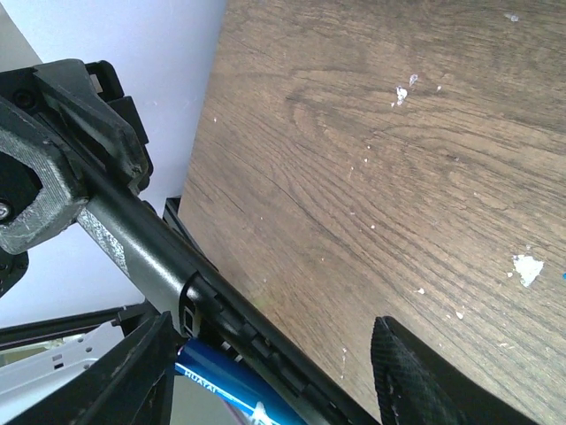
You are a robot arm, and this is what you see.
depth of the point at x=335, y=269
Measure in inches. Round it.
Looks like 14 in.

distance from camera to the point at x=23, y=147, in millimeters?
Estimated at 98 mm.

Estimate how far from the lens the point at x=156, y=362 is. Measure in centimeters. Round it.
8 cm.

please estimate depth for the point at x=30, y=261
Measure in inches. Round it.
Roughly 24 in.

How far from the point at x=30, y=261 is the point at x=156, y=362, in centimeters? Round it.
Around 68 cm, point to point.

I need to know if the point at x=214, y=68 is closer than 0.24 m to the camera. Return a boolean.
False

